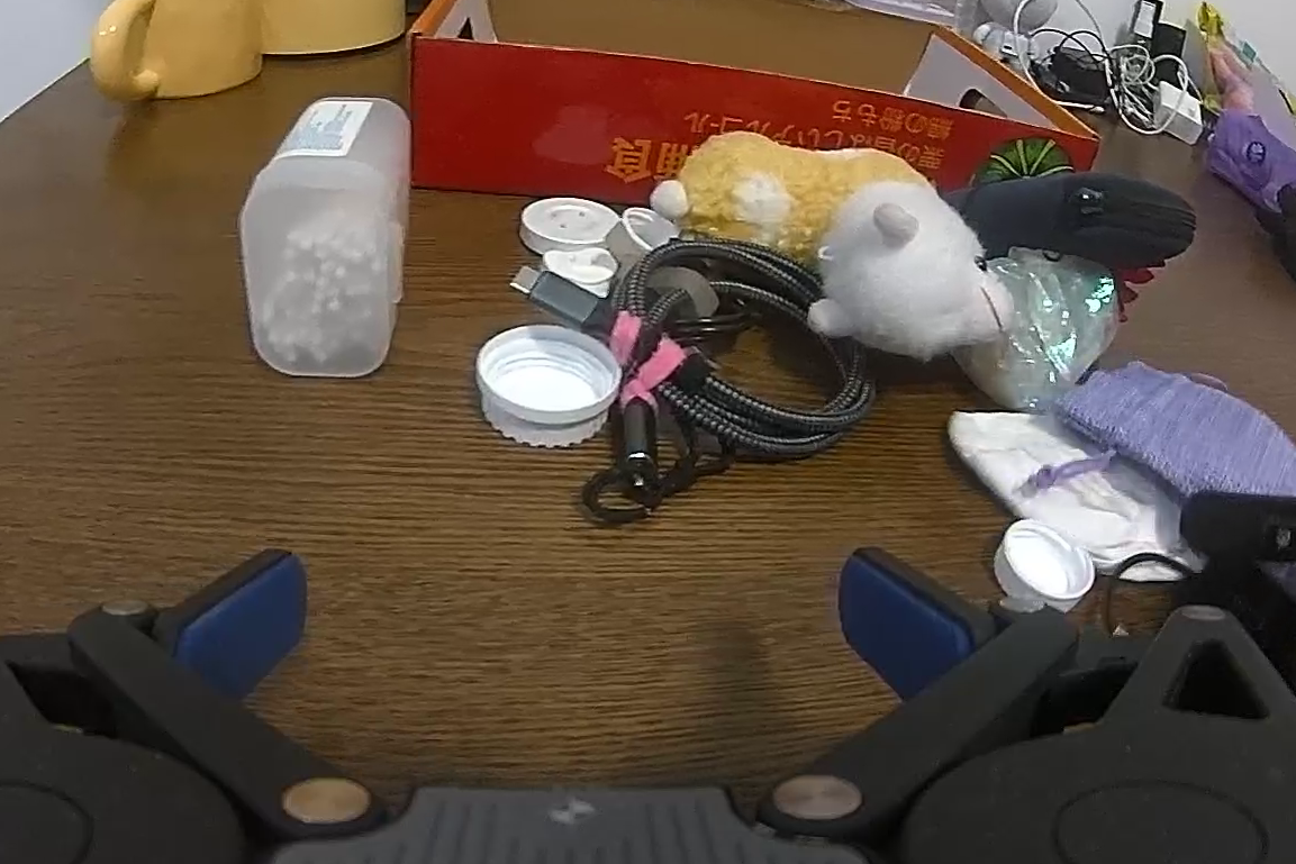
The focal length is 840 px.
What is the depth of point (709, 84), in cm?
33.5
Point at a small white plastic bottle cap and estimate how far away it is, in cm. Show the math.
Pixel: (545, 382)
Edges: (478, 385), (618, 385)
Size in pixels = 618 - 478 = 140 px
Real size ≈ 4.0 cm
Distance = focal length * real size / size in pixels = 840 * 4.0 / 140 = 24.0 cm
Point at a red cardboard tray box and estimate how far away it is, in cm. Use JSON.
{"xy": [552, 83], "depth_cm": 33.6}
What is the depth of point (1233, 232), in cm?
49.8
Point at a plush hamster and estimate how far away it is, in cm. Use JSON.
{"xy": [907, 285], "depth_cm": 23.3}
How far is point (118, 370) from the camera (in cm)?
24.6
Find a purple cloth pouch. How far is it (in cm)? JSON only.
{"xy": [1244, 154], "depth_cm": 57.5}
